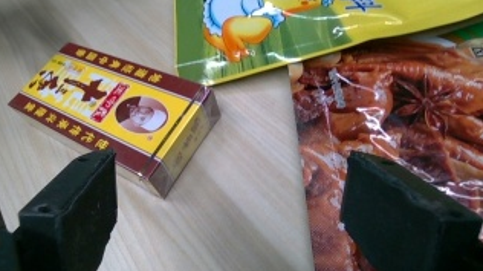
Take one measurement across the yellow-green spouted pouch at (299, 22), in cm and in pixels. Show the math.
Physical size: about 15.7 cm
Edges: (175, 22), (457, 22)
Apparent size = 457 - 175 = 282 px
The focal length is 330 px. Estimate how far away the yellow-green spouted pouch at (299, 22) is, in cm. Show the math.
Distance from the camera = focal length * physical size / apparent size = 330 * 15.7 / 282 = 18.4 cm
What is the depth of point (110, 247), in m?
0.17
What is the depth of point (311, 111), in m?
0.17
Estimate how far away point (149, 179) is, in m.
0.15
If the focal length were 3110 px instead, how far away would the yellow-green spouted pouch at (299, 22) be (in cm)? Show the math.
Distance from the camera = focal length * physical size / apparent size = 3110 * 15.7 / 282 = 173.1 cm
